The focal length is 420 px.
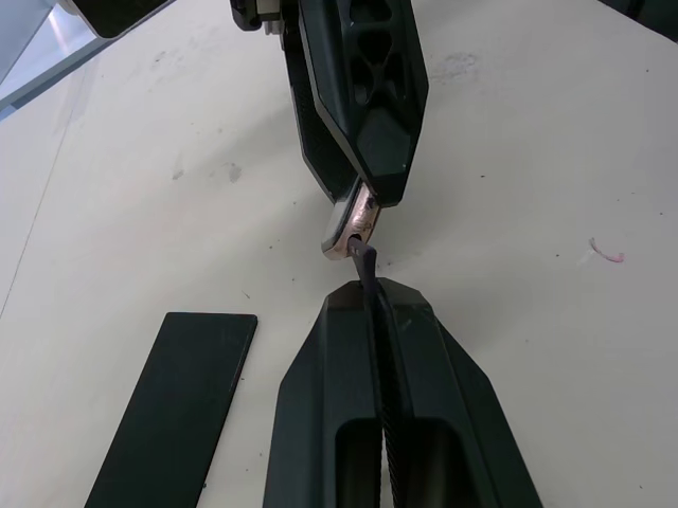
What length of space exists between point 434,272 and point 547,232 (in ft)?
0.137

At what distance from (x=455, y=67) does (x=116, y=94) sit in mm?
377

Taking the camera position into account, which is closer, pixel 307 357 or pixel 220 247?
pixel 307 357

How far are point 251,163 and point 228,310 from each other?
10.1 centimetres

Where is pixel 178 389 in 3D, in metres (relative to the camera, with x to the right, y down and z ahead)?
(-0.068, 0.059, 0.179)

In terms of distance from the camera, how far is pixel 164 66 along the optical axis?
1.411ft

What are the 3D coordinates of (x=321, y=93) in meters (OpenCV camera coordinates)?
(-0.003, -0.037, 0.096)

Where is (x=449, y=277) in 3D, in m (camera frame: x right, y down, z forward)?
(0.041, 0.009, 0.152)

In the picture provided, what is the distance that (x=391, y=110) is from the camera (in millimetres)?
98

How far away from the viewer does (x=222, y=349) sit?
7.11 inches

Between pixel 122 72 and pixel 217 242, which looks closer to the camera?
pixel 217 242

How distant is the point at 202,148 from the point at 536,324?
248 millimetres

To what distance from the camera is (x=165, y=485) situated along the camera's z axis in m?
0.157

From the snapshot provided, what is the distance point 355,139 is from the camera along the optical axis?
0.096m

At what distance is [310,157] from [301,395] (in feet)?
0.300

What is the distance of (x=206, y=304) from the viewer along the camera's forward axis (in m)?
0.206

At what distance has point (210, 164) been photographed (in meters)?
0.278

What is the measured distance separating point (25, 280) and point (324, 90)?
1.040 ft

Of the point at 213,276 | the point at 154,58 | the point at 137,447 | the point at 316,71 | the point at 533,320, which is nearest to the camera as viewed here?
the point at 316,71

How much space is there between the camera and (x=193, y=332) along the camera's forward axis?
0.635ft

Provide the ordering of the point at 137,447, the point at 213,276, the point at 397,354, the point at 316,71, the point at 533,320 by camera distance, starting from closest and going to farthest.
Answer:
the point at 397,354
the point at 316,71
the point at 533,320
the point at 137,447
the point at 213,276

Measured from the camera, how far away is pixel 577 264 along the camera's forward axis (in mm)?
135
